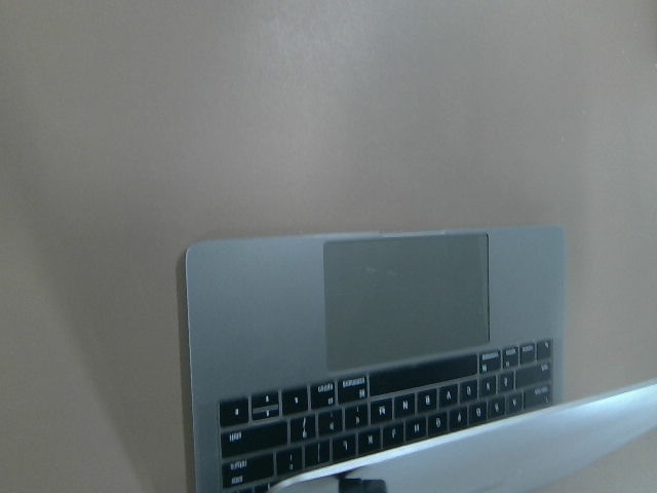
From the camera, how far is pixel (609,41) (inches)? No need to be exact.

17 inches.

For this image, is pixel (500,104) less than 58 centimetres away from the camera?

Yes.

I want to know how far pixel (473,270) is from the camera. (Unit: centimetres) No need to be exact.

36 centimetres.

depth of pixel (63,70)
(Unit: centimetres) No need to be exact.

24 centimetres.

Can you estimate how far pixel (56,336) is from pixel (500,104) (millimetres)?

340 millimetres.

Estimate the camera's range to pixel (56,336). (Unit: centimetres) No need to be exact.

25 centimetres.

